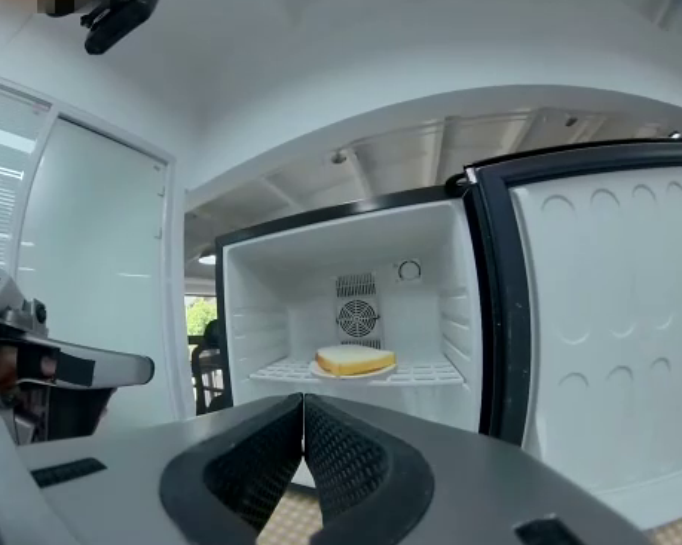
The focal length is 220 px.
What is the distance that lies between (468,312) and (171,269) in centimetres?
166.4

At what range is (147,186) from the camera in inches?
47.19

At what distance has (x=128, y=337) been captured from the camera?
946 mm

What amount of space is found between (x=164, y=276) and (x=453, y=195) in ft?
5.39

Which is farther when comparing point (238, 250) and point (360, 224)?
point (238, 250)

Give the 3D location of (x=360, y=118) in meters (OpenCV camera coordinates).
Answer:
(0.136, -0.913, 1.207)

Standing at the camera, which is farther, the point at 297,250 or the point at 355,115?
the point at 355,115

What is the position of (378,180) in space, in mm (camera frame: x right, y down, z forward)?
(718, -1719, 4098)

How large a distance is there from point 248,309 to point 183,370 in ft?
4.41

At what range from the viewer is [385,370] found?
334 mm

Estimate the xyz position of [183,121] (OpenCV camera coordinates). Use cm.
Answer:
(-131.5, -136.5, 146.9)

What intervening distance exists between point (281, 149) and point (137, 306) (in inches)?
54.42

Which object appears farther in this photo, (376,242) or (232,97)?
(232,97)

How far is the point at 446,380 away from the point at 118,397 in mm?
1572

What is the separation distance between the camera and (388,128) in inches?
51.11

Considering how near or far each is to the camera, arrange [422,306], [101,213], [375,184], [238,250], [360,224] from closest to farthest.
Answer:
[360,224] < [238,250] < [422,306] < [101,213] < [375,184]

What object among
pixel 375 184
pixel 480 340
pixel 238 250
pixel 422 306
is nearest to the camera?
pixel 480 340

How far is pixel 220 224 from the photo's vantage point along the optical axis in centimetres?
379.0

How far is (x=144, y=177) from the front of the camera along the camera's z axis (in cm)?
117.3

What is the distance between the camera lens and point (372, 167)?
3.81 m

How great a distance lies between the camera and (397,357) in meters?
0.46

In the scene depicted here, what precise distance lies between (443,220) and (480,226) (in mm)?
76

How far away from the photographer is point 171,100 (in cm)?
133.7
